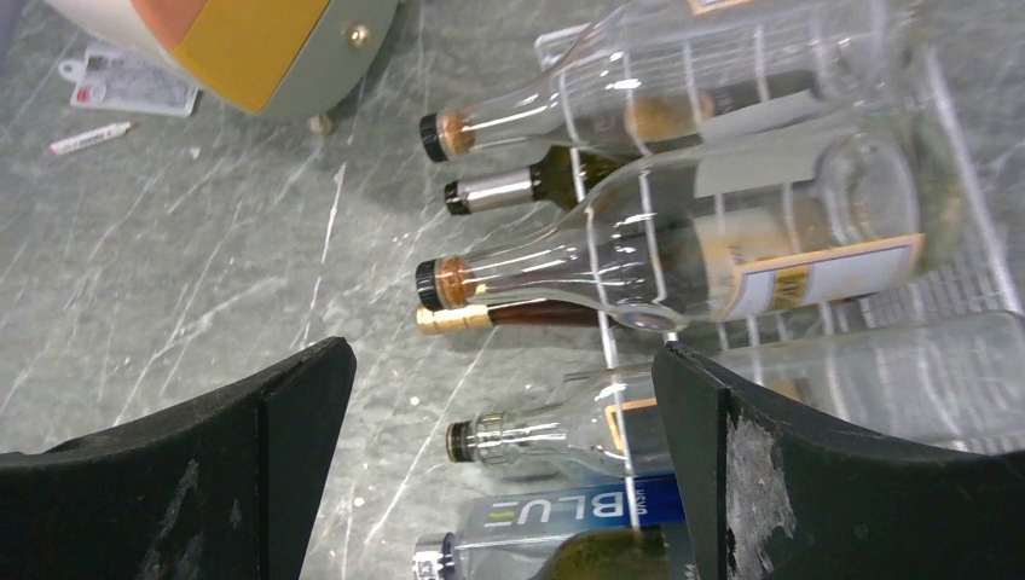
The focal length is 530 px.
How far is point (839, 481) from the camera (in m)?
0.06
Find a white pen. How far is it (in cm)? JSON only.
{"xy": [115, 129], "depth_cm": 57.3}
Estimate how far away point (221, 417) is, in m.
0.09
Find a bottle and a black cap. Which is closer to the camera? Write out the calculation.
Bottle: at (684, 73), depth ~ 25.7 cm
Black cap: at (428, 121), depth ~ 30.6 cm
Compare the depths: 25.7 < 30.6
Closer to the camera: bottle
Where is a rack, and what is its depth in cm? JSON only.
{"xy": [970, 286], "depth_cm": 25.1}
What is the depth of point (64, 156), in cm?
58.6
